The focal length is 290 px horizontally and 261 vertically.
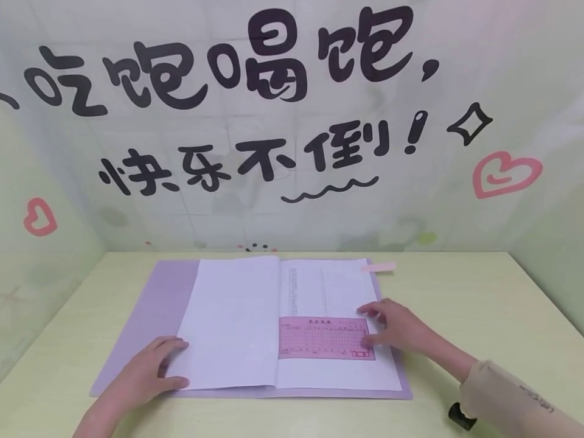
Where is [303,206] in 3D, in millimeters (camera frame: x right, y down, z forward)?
(26, -30, 643)

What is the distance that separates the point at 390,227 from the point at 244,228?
0.338 m

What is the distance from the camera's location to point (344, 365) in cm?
48.9

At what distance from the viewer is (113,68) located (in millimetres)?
433

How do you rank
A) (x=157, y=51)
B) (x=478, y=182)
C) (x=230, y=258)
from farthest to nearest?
(x=230, y=258), (x=478, y=182), (x=157, y=51)

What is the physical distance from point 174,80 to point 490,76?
1.622 feet

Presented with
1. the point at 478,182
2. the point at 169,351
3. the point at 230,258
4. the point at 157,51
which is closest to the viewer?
the point at 157,51

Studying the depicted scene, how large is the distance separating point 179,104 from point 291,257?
42.1 cm

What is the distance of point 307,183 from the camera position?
0.598 meters

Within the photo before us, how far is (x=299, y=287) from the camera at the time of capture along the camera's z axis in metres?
0.617

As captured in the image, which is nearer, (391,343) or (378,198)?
(391,343)

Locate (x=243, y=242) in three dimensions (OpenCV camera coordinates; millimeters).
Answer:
(-118, 63, 711)

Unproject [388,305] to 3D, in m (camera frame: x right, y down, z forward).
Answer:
(0.166, 0.166, 0.508)

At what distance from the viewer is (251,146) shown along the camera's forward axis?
53.0 centimetres

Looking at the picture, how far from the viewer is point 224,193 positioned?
609 millimetres

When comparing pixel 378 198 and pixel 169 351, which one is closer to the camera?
pixel 169 351

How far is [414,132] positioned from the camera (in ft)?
1.720

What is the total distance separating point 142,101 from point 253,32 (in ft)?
0.696

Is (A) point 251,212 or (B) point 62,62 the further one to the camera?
(A) point 251,212

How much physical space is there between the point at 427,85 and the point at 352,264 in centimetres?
41.7

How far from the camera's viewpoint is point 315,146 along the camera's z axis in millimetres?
540

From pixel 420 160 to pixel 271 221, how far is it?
0.338 m

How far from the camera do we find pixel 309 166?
0.570 m
